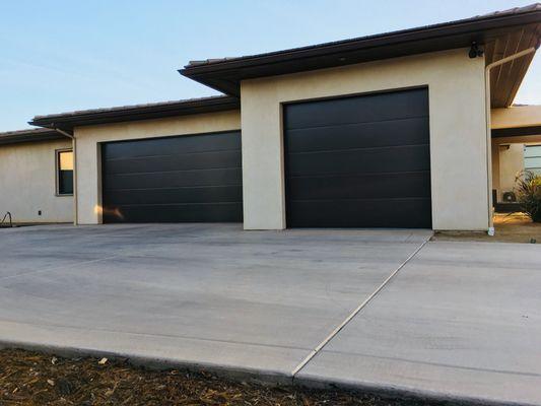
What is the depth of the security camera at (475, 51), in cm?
862.5
